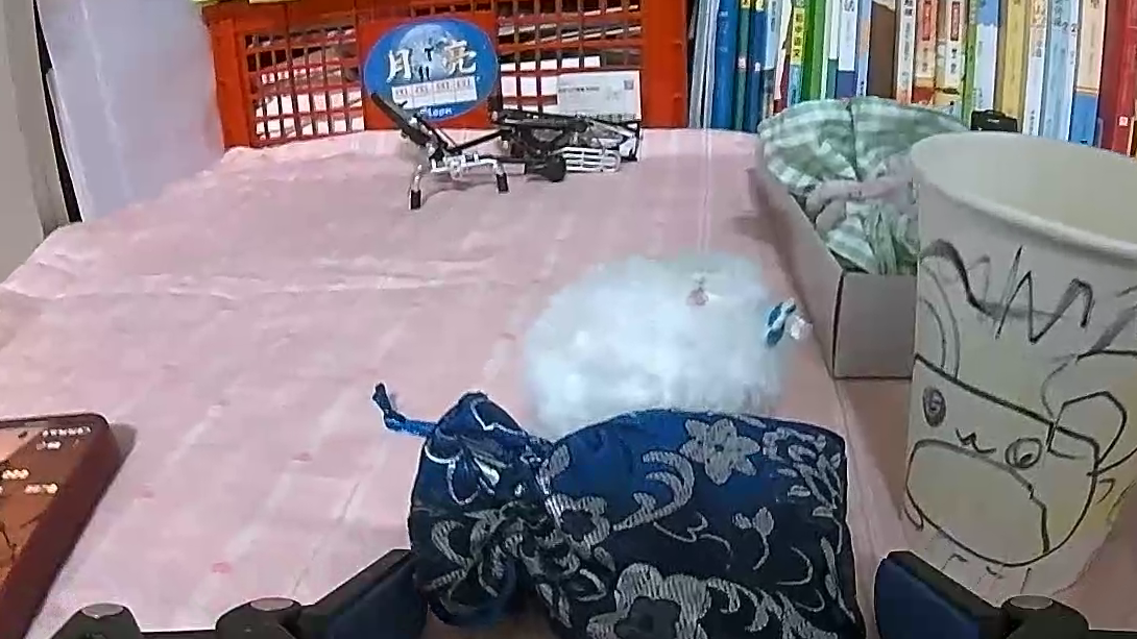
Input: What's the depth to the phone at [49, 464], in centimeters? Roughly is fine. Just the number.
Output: 18
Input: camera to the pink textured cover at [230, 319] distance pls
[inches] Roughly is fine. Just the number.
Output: 11
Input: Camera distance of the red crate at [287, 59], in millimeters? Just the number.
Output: 526
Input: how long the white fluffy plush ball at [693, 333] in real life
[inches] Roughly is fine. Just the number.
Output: 3
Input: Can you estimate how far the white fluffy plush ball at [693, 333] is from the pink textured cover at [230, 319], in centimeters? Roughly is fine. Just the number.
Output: 21
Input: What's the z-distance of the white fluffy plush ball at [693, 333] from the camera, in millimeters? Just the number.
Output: 180
